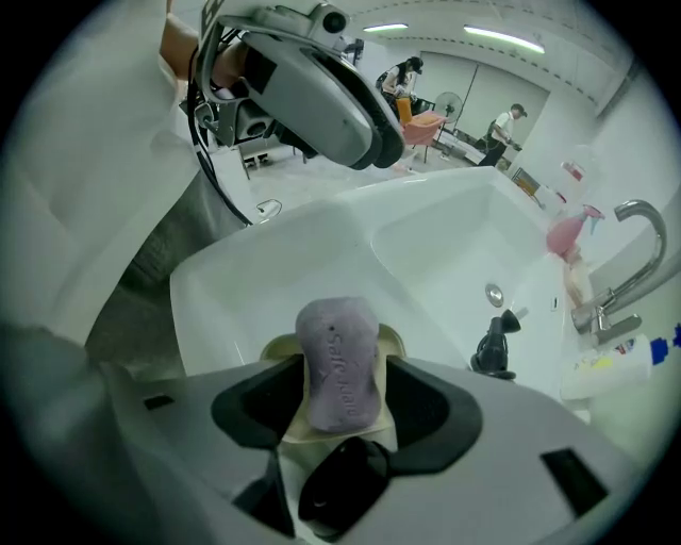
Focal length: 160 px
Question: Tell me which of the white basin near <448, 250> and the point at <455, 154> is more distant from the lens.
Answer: The farther one is the point at <455, 154>.

